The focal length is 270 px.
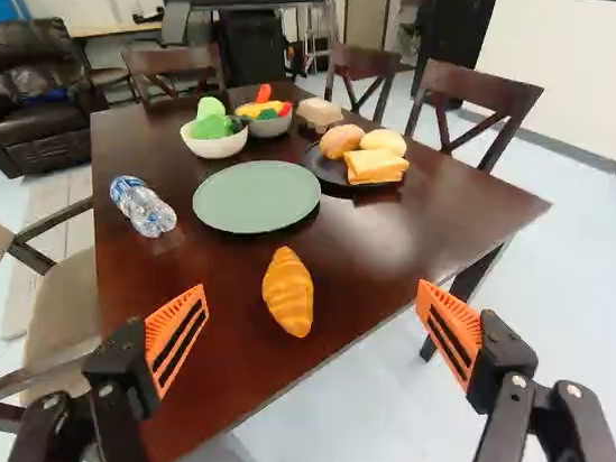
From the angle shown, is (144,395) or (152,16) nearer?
(144,395)

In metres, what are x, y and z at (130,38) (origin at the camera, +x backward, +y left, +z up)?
(-3.045, 1.977, 2.142)

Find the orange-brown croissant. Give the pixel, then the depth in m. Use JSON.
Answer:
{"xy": [288, 294], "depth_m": 0.333}

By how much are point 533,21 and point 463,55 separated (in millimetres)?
637

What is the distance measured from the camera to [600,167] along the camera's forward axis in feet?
6.626

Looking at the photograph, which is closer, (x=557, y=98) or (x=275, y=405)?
(x=275, y=405)

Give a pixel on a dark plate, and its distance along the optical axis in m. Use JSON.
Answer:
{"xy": [333, 172], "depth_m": 0.633}

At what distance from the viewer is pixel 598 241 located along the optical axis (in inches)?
54.37

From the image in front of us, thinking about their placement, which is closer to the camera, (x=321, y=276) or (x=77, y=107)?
(x=321, y=276)

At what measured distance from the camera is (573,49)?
1.967m

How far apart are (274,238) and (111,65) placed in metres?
3.876

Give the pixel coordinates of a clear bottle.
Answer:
(144, 206)

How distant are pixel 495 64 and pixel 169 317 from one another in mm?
3402

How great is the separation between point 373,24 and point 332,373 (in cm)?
552.2

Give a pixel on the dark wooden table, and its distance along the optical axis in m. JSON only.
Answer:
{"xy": [366, 256], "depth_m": 0.433}

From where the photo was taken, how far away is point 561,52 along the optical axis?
204.3cm

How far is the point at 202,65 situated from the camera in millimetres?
1067

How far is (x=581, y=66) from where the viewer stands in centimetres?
195.4

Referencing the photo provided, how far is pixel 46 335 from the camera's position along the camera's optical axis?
627 mm

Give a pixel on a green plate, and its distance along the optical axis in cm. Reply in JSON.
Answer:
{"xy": [257, 196], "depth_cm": 55.6}

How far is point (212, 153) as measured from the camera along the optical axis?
0.664m

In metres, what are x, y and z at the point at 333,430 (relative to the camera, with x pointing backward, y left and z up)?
(-0.813, -0.078, -0.613)
